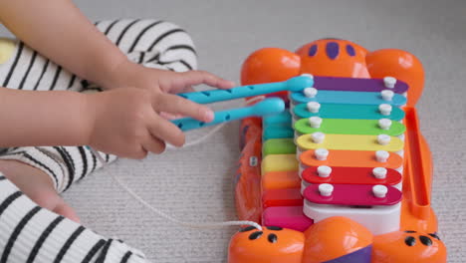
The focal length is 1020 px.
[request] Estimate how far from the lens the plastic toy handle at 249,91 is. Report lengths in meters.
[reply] 0.912m.
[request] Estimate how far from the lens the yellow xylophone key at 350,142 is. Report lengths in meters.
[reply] 0.881m.
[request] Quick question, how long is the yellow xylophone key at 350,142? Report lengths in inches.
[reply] 3.7in.
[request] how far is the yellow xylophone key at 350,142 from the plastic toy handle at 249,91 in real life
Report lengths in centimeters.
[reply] 10.3cm.
